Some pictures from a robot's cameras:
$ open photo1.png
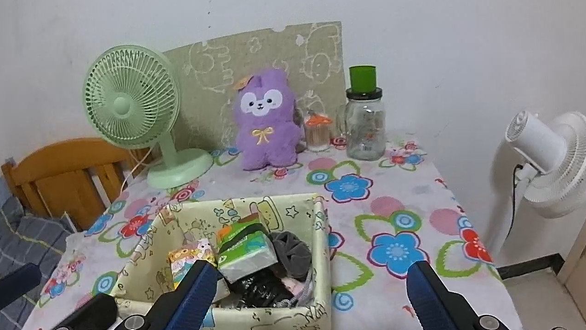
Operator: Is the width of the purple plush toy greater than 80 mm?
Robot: yes
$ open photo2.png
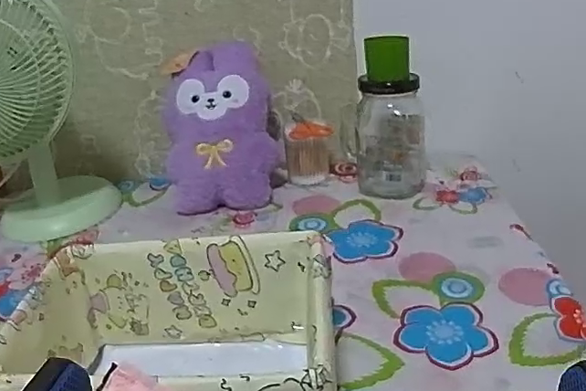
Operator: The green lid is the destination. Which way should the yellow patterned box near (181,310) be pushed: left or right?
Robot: right
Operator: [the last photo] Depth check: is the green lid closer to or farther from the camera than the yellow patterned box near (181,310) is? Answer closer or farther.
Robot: farther
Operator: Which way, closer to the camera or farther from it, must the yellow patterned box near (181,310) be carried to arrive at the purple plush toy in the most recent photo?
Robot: farther
